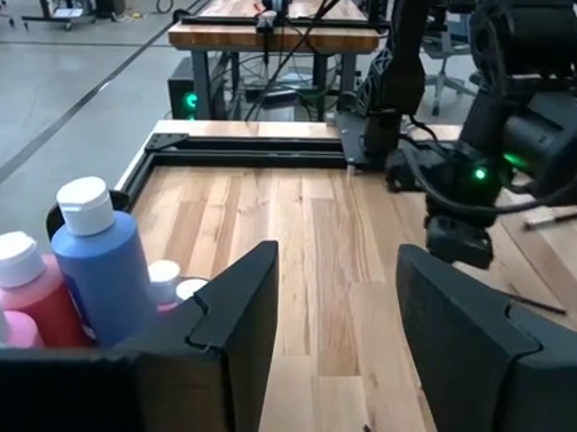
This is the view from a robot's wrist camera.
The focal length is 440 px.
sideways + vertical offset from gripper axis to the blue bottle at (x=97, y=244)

Left 12.9 cm and down 5.8 cm

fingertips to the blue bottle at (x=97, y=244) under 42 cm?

Yes

